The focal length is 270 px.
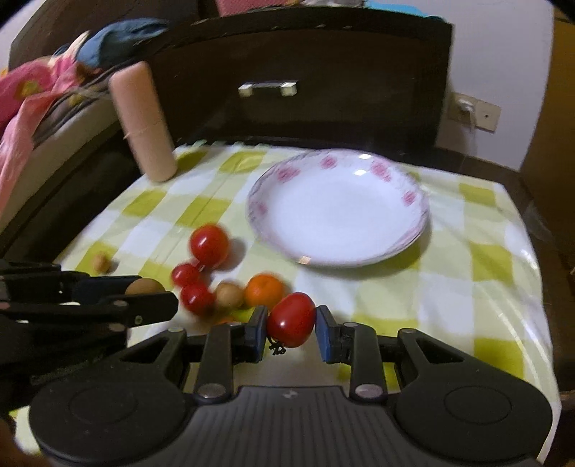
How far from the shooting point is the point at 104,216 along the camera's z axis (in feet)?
1.10

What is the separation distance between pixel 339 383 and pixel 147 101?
0.39 m

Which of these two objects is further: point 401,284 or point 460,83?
point 460,83

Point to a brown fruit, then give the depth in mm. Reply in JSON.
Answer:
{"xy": [229, 295], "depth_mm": 212}

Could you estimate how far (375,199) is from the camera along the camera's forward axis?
0.949ft

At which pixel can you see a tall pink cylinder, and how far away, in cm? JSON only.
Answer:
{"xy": [144, 122], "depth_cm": 29.9}

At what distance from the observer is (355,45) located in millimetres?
289

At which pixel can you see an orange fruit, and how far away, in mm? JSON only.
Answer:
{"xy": [265, 289], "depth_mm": 212}

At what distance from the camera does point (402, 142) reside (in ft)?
1.26

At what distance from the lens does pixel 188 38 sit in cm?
32.2

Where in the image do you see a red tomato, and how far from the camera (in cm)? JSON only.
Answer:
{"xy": [292, 319], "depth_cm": 12.9}

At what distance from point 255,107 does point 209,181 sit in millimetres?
162

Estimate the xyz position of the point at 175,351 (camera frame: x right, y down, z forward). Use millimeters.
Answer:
(-36, 32, 75)

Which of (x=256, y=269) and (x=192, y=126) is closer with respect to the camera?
(x=256, y=269)

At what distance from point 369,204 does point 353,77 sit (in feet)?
0.68

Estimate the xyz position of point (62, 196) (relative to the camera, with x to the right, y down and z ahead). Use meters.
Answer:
(-0.371, -0.087, 0.313)

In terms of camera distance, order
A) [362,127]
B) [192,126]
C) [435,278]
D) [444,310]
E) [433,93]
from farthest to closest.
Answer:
1. [192,126]
2. [362,127]
3. [433,93]
4. [435,278]
5. [444,310]

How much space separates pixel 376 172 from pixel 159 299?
0.893 ft

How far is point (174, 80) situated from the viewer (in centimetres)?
39.3

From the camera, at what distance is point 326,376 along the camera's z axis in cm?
18.0

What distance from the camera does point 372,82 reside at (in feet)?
1.07

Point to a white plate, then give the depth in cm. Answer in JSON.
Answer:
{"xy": [338, 212], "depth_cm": 28.5}
